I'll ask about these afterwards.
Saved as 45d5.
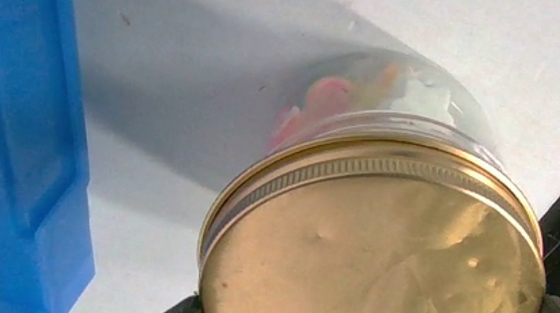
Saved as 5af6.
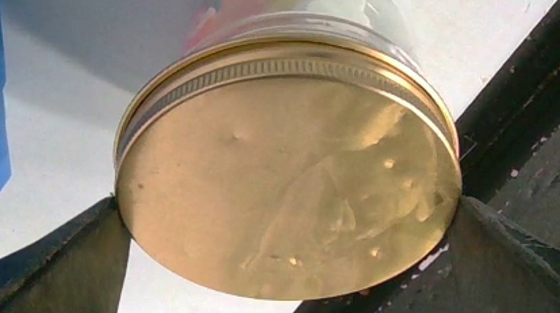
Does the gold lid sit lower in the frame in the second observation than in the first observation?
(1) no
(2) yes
(1)
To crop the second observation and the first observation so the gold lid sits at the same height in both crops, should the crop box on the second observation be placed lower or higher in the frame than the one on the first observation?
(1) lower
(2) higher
(2)
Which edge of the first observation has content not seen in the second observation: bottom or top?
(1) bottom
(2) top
(2)
